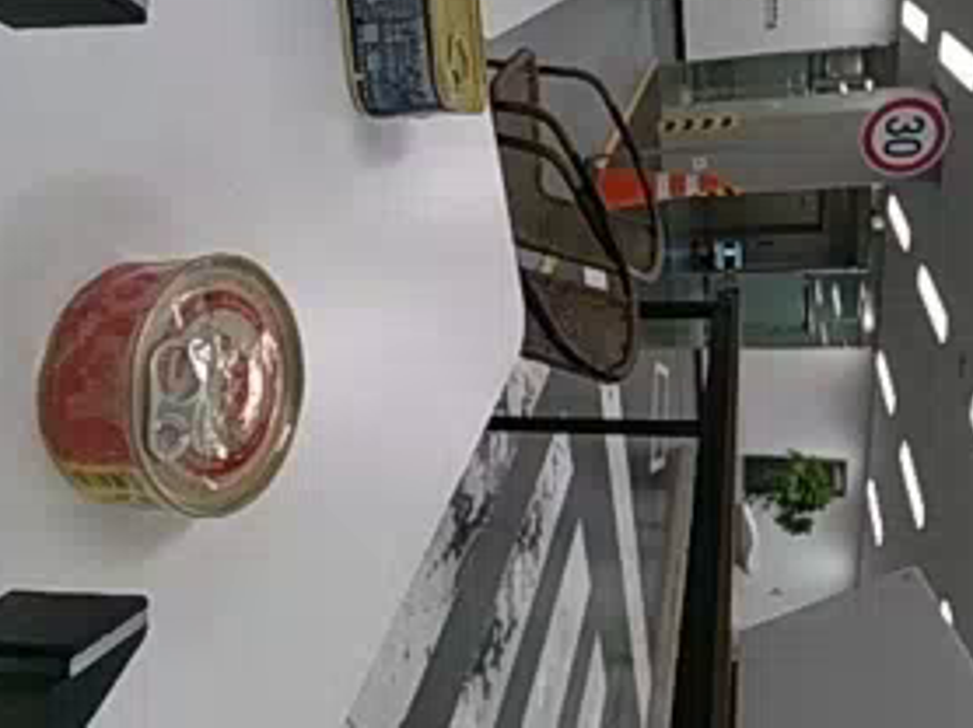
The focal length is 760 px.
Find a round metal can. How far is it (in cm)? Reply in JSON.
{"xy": [169, 376], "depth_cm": 20.4}
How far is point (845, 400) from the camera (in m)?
8.180
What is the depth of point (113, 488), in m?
0.201
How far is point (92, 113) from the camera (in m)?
0.214
